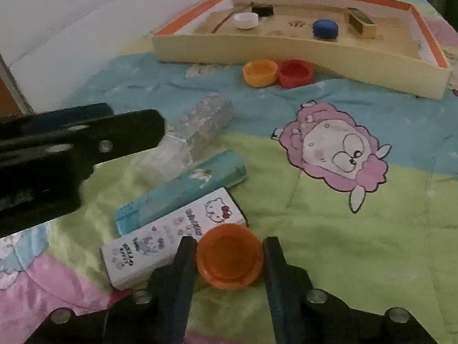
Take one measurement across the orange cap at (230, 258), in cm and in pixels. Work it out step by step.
Actual size ~ 3.0 cm
Edges: (230, 223), (230, 290)
Apparent size = 290 - 223 = 67 px
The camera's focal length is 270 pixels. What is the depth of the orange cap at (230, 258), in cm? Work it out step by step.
Depth = focal length * actual size / apparent size = 270 * 3.0 / 67 = 12.1 cm
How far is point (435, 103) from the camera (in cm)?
18.3
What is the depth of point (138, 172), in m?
0.180
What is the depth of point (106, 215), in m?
0.160
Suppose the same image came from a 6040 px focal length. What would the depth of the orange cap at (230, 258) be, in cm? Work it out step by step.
Depth = focal length * actual size / apparent size = 6040 * 3.0 / 67 = 270.4 cm
